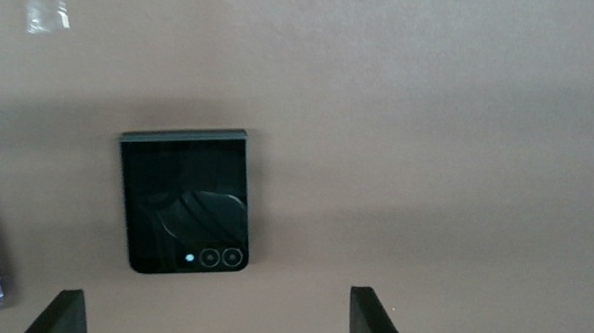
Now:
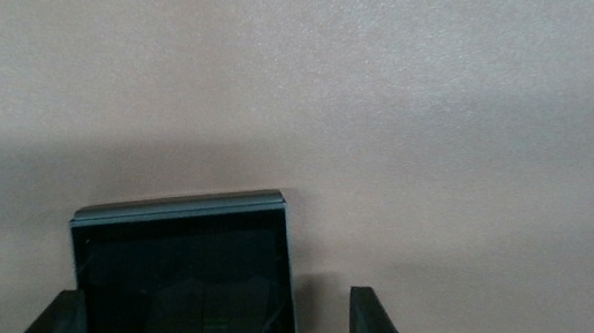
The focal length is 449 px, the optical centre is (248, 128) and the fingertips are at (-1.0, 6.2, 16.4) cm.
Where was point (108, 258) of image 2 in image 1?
[142, 160]
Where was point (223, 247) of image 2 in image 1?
[208, 158]
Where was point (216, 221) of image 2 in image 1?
[205, 143]
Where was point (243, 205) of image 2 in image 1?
[221, 136]
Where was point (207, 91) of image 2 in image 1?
[205, 66]
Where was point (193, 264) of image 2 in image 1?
[191, 167]
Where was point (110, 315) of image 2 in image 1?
[141, 192]
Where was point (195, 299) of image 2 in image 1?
[189, 190]
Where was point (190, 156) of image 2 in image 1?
[192, 104]
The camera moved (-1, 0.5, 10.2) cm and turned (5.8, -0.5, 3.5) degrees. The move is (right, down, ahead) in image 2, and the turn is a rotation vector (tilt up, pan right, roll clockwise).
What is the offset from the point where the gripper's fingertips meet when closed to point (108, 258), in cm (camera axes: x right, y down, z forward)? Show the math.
Same point in image 1: (142, 160)
Lens distortion: small
With the camera's turn undone = (142, 160) rotated by (-5.8, 0.5, -3.5) degrees = (148, 212)
Shift in y = 212 - 258 = -46 px
Pixels from centre = 212 - 128 = 84 px
Depth = (focal length * move down - pixels from centre * move ahead) / shift = (449 * 0.5 - 84 * 10.2) / (-46) = (224.5 - 856.8) / (-46) = -632.3 / (-46) = 13.7 cm
Right of the camera = (x - centre x) * depth / focal length = (108 - 248) * 13.7 / 449 = -4.3 cm
Down from the camera = (y - centre y) * depth / focal length = (258 - 128) * 13.7 / 449 = 4.0 cm
Offset = (right, down, depth) - fingertips = (-4.3, 4.0, 13.7) - (-1.0, 6.2, 16.4) = (-3.3, -2.2, -2.7) cm
Is that point where the fingertips would close? no
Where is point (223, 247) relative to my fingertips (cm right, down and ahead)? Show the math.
Same point in image 1: (208, 158)
Lens distortion: small
With the camera's turn undone = (208, 158) rotated by (-5.8, 0.5, -3.5) degrees = (215, 206)
Shift in y = 206 - 247 = -41 px
Pixels from centre = 206 - 128 = 78 px
Depth = (focal length * move down - pixels from centre * move ahead) / shift = (449 * 0.5 - 78 * 10.2) / (-41) = (224.5 - 795.6) / (-41) = -571.1 / (-41) = 13.9 cm
Right of the camera = (x - centre x) * depth / focal length = (223 - 248) * 13.9 / 449 = -0.8 cm
Down from the camera = (y - centre y) * depth / focal length = (247 - 128) * 13.9 / 449 = 3.7 cm
Offset = (right, down, depth) - fingertips = (-0.8, 3.7, 13.9) - (-1.0, 6.2, 16.4) = (0.2, -2.5, -2.5) cm
Is that point where the fingertips would close? no
